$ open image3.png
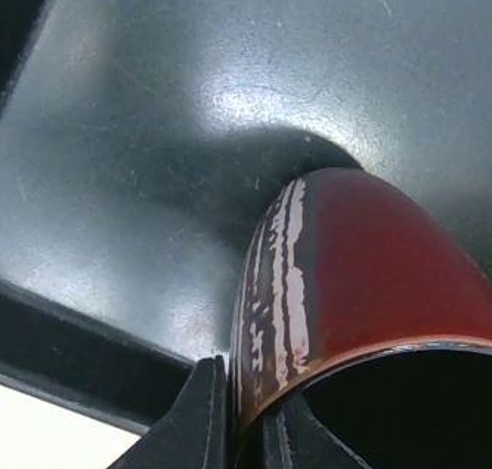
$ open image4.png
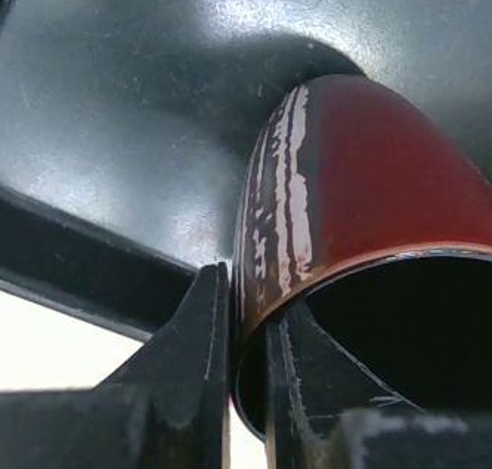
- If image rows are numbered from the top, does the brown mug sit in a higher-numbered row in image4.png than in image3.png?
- No.
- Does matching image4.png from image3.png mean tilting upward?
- No.
